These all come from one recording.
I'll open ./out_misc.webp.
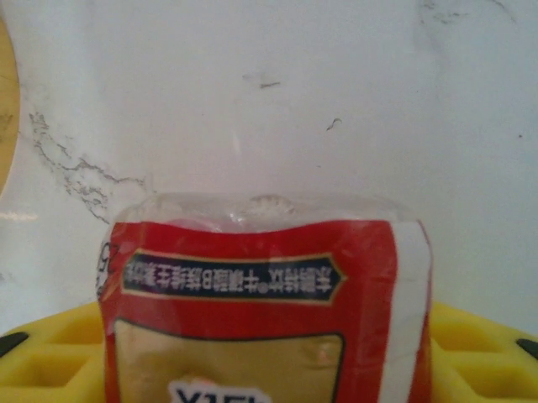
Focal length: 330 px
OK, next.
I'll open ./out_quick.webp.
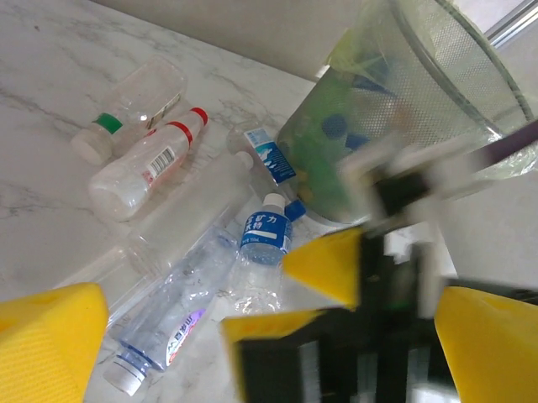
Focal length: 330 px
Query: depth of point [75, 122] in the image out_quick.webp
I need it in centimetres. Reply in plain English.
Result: The distance from the camera to point [75, 122] in the image out_quick.webp is 39.7 centimeters.
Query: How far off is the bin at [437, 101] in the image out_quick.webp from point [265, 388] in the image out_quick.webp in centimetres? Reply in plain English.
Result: A straight line from point [265, 388] in the image out_quick.webp to the bin at [437, 101] in the image out_quick.webp would be 30.2 centimeters long.
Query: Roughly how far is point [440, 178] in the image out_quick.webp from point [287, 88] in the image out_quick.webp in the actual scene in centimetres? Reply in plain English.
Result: The actual distance between point [440, 178] in the image out_quick.webp and point [287, 88] in the image out_quick.webp is close to 57.5 centimeters.
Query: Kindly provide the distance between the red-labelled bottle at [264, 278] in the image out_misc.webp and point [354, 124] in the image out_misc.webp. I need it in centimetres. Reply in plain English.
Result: The distance of the red-labelled bottle at [264, 278] in the image out_misc.webp from point [354, 124] in the image out_misc.webp is about 6.7 centimeters.
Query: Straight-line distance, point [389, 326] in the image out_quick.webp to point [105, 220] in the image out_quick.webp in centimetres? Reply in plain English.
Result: The 3D distance between point [389, 326] in the image out_quick.webp and point [105, 220] in the image out_quick.webp comes to 32.9 centimeters.
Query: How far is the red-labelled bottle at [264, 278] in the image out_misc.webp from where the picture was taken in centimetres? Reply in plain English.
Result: Seen from the camera, the red-labelled bottle at [264, 278] in the image out_misc.webp lies at a depth of 4.9 centimeters.
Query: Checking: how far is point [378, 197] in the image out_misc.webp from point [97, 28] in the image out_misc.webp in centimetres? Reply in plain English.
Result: Between point [378, 197] in the image out_misc.webp and point [97, 28] in the image out_misc.webp, the distance is 11.7 centimeters.
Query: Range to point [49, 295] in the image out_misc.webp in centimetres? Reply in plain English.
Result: The camera is separated from point [49, 295] in the image out_misc.webp by 11.8 centimeters.
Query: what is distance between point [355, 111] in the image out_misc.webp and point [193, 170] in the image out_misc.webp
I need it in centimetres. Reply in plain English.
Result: The segment joining point [355, 111] in the image out_misc.webp and point [193, 170] in the image out_misc.webp has a length of 5.5 centimeters.
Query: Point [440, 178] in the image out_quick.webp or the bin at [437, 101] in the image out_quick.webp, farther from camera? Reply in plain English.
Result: Of point [440, 178] in the image out_quick.webp and the bin at [437, 101] in the image out_quick.webp, the more remote from the camera is the bin at [437, 101] in the image out_quick.webp.
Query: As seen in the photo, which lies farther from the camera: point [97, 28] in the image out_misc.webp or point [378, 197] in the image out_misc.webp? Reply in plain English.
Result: Of point [97, 28] in the image out_misc.webp and point [378, 197] in the image out_misc.webp, the one with the larger depth is point [97, 28] in the image out_misc.webp.
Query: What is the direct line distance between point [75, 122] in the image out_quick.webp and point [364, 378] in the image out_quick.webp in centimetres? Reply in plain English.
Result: Point [75, 122] in the image out_quick.webp and point [364, 378] in the image out_quick.webp sit about 41.7 centimeters from each other.
